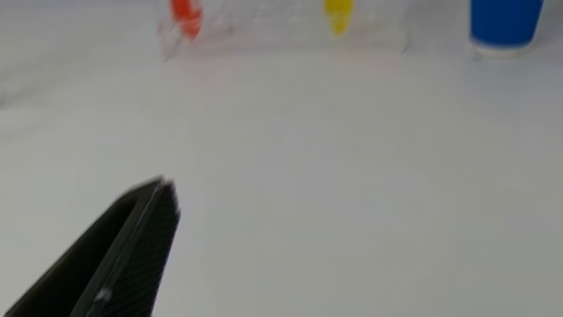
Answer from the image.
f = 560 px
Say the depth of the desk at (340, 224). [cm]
32.4
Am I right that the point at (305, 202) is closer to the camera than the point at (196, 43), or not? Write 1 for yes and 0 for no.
1
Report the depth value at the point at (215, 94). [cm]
48.4
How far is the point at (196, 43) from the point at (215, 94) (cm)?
10.5
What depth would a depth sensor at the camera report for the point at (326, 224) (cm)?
32.5
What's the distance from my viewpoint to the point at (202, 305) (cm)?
28.1
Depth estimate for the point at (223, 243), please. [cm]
32.0
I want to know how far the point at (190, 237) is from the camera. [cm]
32.7
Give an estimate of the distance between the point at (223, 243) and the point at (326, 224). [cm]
6.0
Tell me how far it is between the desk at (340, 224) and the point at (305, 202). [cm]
3.1
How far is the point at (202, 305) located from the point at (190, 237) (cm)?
5.6
